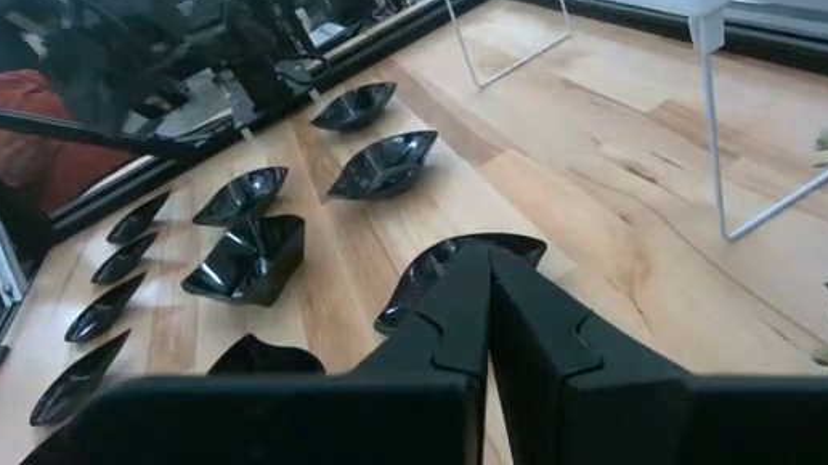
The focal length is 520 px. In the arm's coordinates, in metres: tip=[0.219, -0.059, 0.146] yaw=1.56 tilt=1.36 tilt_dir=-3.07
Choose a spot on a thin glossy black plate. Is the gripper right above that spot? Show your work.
Thin glossy black plate: at (381, 170)
Going straight down, the gripper lands: below the image
Error right in the image ≈ -0.126 m
Error up in the image ≈ 0.319 m
Image right, in the arm's axes = (cos(yaw), sin(yaw)) = (cos(1.56), sin(1.56)) = (0.011, 1.000)
Image up, in the arm's axes = (-sin(yaw), cos(yaw)) = (-1.000, 0.011)
Move = error right * image right + error up * image up = -0.126 * (0.011, 1.000) + 0.319 * (-1.000, 0.011) = (-0.320, -0.122) m
New position = tip + move = (0.219, -0.059) + (-0.320, -0.122) = (-0.101, -0.181) m
Distance to move = sqrt((-0.320)^2 + (-0.122)^2) = 0.342 m
Lined up (within 0.02 m)? 0.342 >= 0.02, so no
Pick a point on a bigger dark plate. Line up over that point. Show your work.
Bigger dark plate: at (241, 274)
Going straight down, the gripper lands: below the image
Error right in the image ≈ -0.256 m
Error up in the image ≈ 0.243 m
Image right, in the arm's axes = (cos(yaw), sin(yaw)) = (cos(1.56), sin(1.56)) = (0.011, 1.000)
Image up, in the arm's axes = (-sin(yaw), cos(yaw)) = (-1.000, 0.011)
Move = error right * image right + error up * image up = -0.256 * (0.011, 1.000) + 0.243 * (-1.000, 0.011) = (-0.246, -0.253) m
New position = tip + move = (0.219, -0.059) + (-0.246, -0.253) = (-0.027, -0.312) m
Distance to move = sqrt((-0.246)^2 + (-0.253)^2) = 0.353 m
Lined up to begin with (within 0.02 m)? 0.353 >= 0.02, so no
